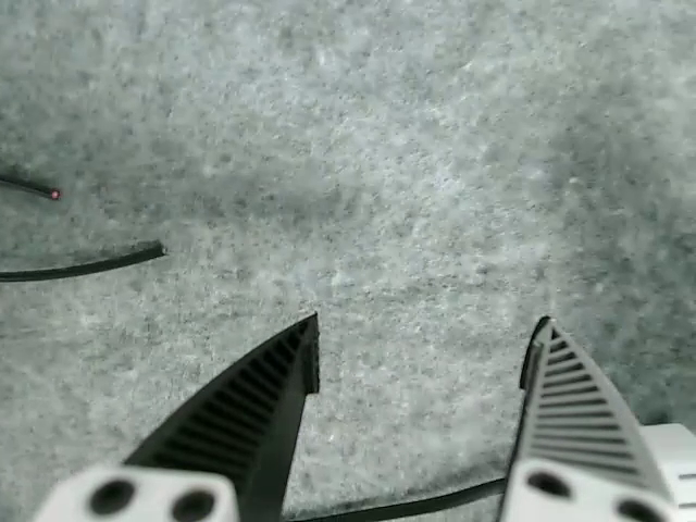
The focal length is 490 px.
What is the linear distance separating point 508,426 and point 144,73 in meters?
0.182

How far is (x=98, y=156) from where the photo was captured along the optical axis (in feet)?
0.569

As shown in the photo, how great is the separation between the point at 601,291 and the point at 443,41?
0.336ft

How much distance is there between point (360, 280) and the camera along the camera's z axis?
0.582ft

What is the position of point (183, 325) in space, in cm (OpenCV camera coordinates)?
(-6.1, 2.4, 18.4)

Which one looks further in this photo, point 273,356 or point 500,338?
point 500,338

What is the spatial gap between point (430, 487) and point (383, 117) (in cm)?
14.2

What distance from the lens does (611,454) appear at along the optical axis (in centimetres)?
8.0

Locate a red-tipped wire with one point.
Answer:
(51, 195)

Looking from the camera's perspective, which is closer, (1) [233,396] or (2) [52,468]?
(1) [233,396]

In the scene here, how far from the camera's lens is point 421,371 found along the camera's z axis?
182 mm

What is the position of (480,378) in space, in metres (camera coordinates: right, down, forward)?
(0.049, 0.043, 0.183)

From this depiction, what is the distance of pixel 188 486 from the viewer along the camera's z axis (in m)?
0.073

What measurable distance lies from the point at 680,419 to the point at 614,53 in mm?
134

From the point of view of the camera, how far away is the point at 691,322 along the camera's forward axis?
0.577 ft

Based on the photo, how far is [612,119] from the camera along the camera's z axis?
164 millimetres

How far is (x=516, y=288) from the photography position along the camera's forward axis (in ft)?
0.578

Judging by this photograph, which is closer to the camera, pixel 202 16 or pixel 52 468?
pixel 202 16
